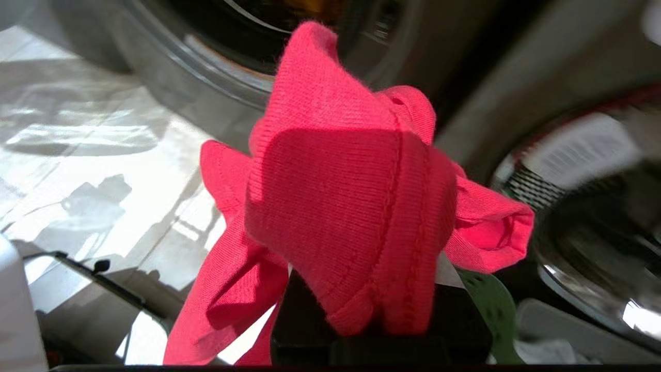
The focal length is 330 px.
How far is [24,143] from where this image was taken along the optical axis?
857mm

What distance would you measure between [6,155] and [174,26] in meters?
0.638

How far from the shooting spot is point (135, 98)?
37.27 inches

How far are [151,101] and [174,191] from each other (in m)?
0.290

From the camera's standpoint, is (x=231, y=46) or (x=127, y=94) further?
(x=127, y=94)

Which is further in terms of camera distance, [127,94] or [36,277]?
[127,94]

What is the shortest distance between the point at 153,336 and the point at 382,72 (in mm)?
579

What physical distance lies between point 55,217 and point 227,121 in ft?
1.610

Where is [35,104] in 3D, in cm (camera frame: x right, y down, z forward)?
(-81.8, -22.0, 89.7)

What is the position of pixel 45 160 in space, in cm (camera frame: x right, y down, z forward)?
(-74.9, -6.4, 84.9)

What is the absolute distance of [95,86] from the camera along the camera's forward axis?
3.092 feet

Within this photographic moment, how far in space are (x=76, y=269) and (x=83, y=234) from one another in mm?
308

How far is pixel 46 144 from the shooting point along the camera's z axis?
2.835 feet

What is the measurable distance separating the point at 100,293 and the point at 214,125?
0.466 metres

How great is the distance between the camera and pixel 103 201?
83.5 centimetres

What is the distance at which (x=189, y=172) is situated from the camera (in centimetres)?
89.4

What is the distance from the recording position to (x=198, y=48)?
617 mm

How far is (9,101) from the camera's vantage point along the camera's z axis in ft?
2.918

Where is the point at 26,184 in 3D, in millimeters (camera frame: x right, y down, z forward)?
(-774, -1, 822)

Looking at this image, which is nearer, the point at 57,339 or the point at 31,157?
the point at 57,339

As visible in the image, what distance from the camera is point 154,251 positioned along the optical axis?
0.812 metres
